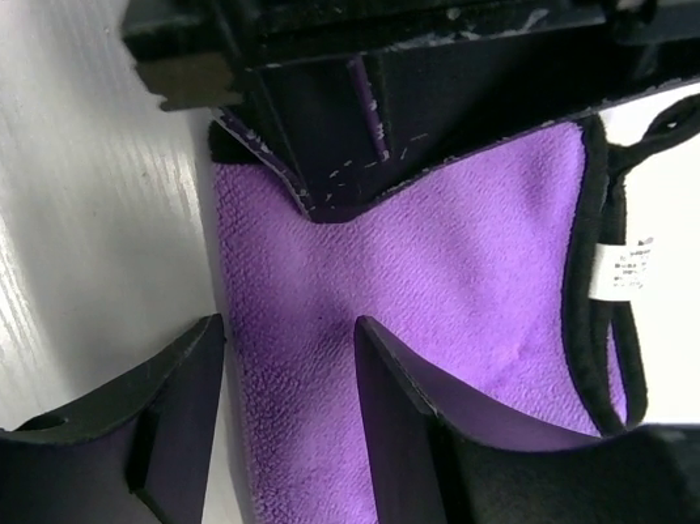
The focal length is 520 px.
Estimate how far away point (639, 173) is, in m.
0.216
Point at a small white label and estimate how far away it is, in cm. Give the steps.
Position in the image: (619, 265)
Edge pixels: (615, 301), (624, 245)
Span in the image = √((624 − 615)² + (301 − 245)²) = 57 px
Real span ≈ 2.1 cm
Distance from the camera = focal length × real span ÷ span in the image = 520 × 2.1 ÷ 57 = 19.2 cm
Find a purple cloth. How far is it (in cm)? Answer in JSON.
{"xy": [457, 259], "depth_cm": 16.5}
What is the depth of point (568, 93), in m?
0.082
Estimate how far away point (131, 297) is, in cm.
14.2
